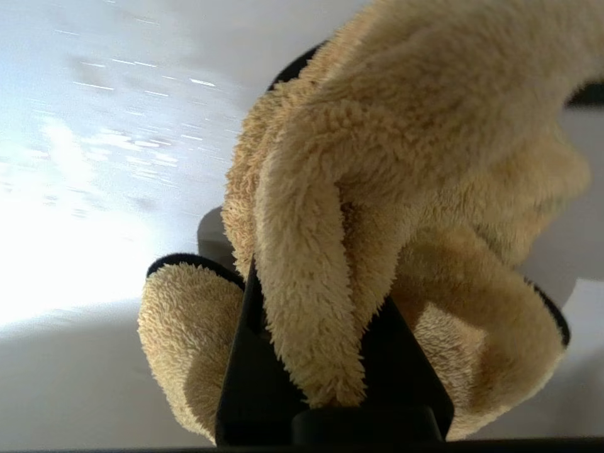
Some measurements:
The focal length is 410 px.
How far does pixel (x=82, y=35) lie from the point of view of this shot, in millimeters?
About 146 mm.
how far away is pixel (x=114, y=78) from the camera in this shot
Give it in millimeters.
Approximately 152 mm.
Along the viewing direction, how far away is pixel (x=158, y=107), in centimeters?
The camera is 15.5 cm from pixel (x=158, y=107).
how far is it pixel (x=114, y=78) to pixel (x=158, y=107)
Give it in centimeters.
I get 2.0 cm.
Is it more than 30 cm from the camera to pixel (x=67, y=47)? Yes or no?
No
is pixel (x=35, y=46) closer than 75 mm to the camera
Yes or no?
No
